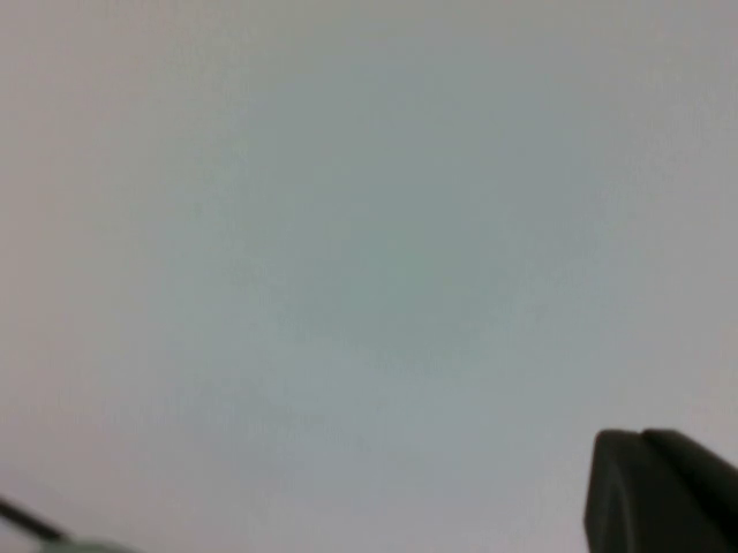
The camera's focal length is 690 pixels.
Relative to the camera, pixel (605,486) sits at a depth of 108 mm.
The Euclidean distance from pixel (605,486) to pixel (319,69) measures 362 mm.
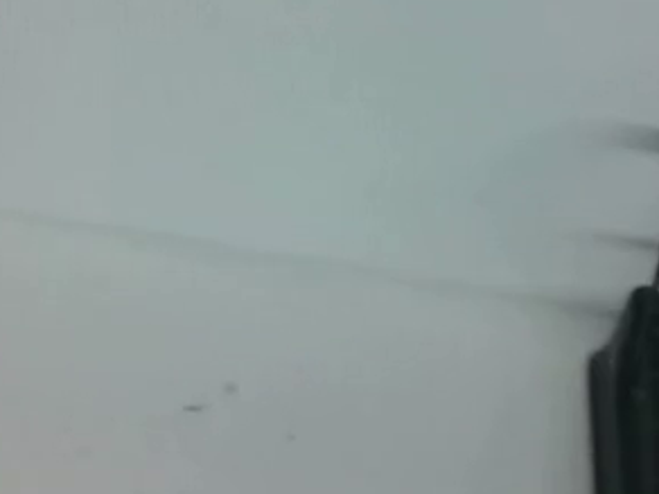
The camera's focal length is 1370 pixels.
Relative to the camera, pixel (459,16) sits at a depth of 550 mm.
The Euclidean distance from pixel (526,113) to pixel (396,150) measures 58 mm.
